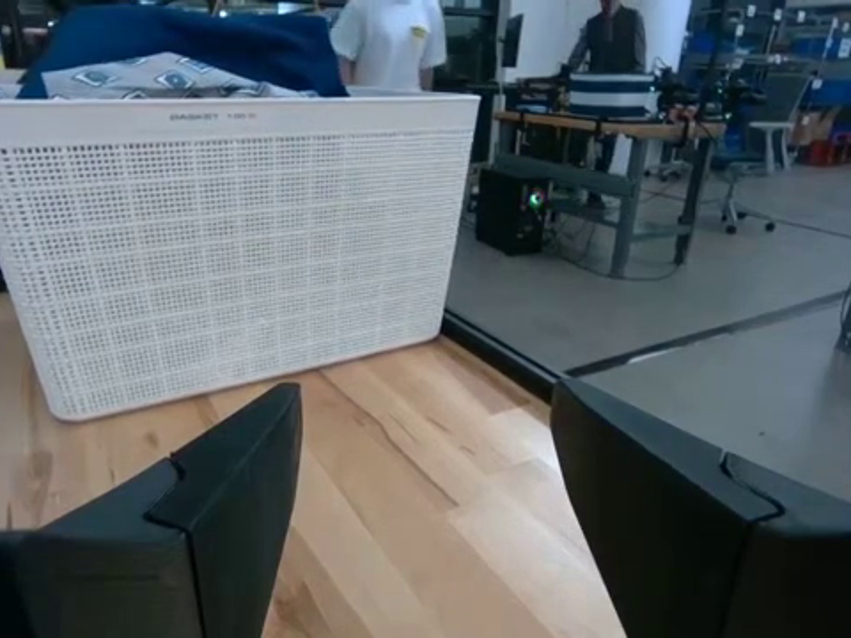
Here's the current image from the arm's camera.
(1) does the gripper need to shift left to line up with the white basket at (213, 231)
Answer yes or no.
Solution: Yes.
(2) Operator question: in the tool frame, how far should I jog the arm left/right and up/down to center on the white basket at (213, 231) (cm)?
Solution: 12.8 cm to the left, 2.6 cm down.
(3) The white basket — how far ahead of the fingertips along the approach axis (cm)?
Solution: 29.0 cm.
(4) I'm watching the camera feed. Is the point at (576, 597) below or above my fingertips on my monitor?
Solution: Below.
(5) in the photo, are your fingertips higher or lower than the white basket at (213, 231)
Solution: Lower.
